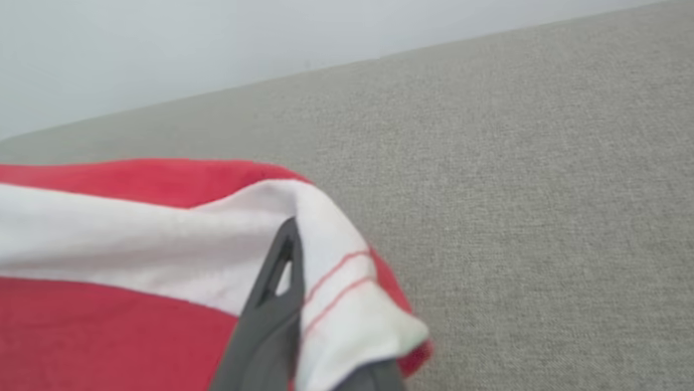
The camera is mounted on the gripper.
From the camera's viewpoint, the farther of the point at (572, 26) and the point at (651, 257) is the point at (572, 26).
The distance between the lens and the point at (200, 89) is 0.717 m.
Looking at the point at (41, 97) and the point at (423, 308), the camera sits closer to the point at (423, 308).
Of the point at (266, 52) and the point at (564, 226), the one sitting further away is the point at (266, 52).
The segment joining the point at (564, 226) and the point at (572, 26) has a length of 0.215 m.
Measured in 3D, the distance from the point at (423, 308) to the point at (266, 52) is 0.534 m.
